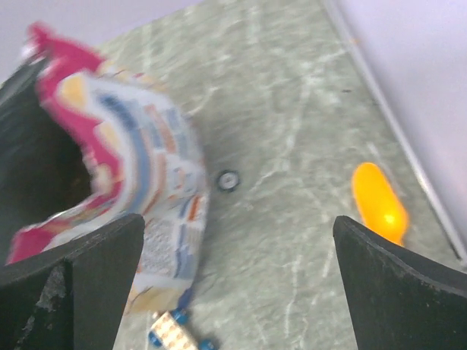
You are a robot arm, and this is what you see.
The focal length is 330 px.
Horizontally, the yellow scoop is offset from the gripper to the right.
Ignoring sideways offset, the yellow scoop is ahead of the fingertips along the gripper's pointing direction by 18.4 cm.
